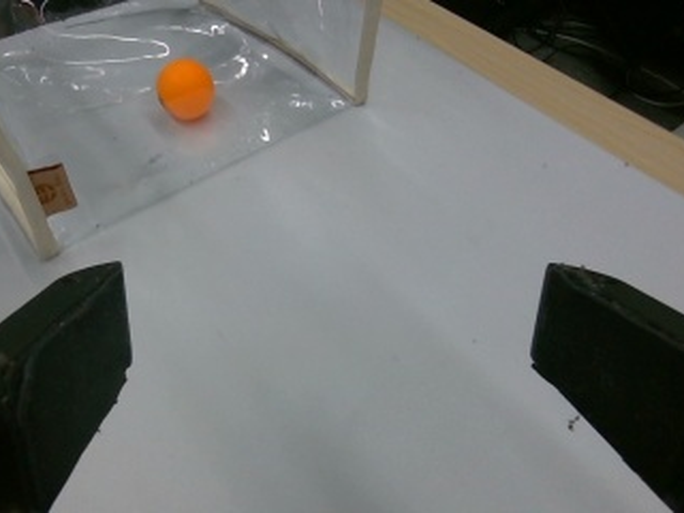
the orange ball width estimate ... 4 cm
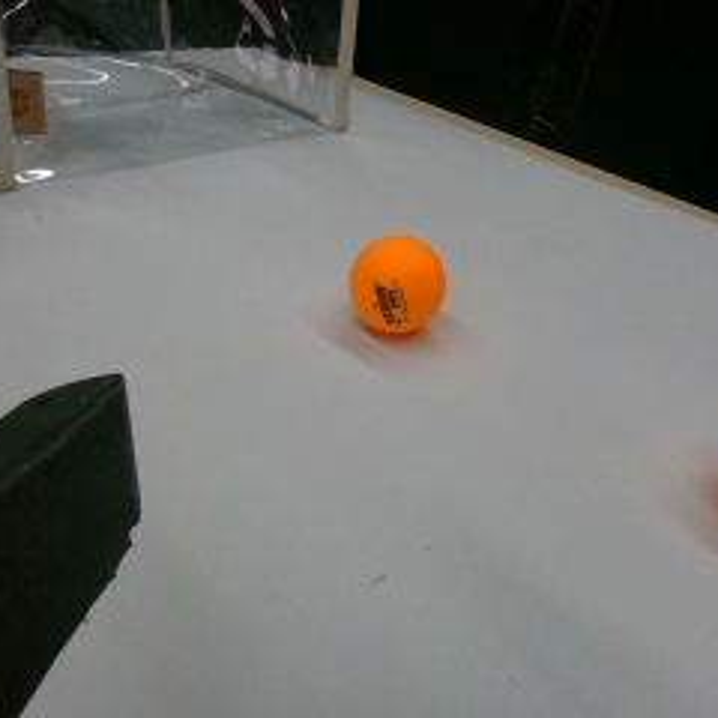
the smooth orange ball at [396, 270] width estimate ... 4 cm
